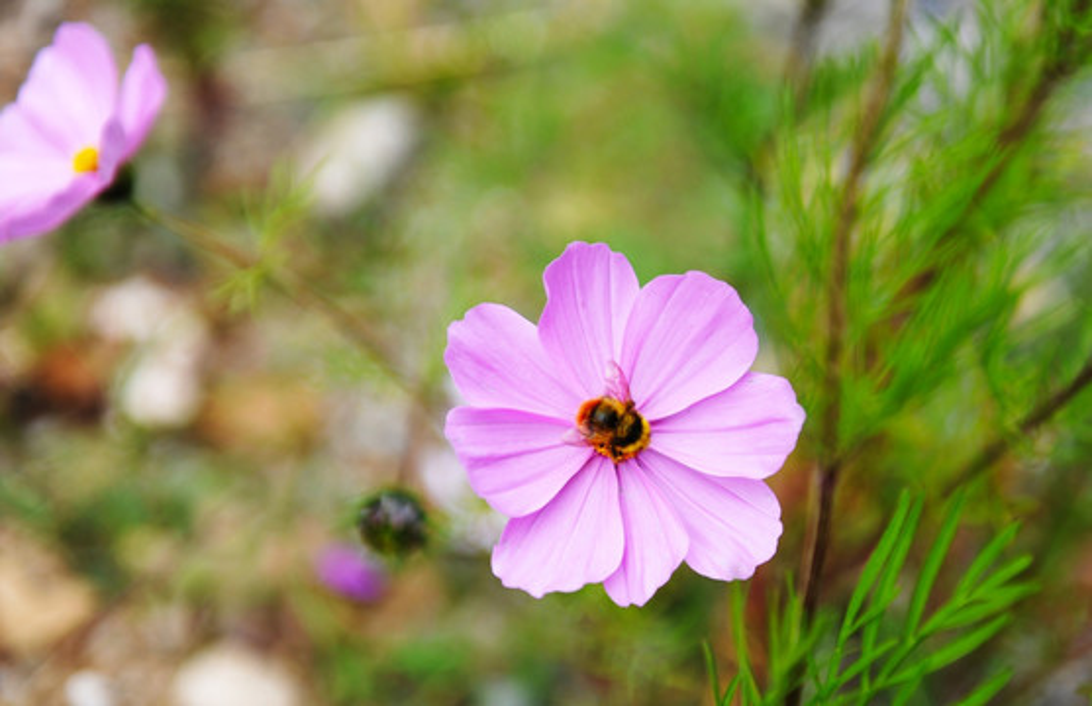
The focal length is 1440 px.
[request] What's the span of the pink petal at (587, 312) along its longest direction, in inches? Answer in a sentence.
[reply] That's around 1.0 inches.
[request] How far apart, point to point, are the flower bud at (393, 522) and the white rock at (155, 350), in inches? Tell me briefly.
[reply] 7.4 inches
[request] How broad is the flower bud, in inches? Tell me briefly.
[reply] 0.6 inches
[request] Let's figure out how wide the orange flower center at (614, 428) is. In inches, please. Tell me briefly.
[reply] Maybe 0.5 inches.
[request] The pink cosmos flower at (622, 428) — how wide is it in reality, in inches? Tell me briefly.
[reply] Something like 2.5 inches.
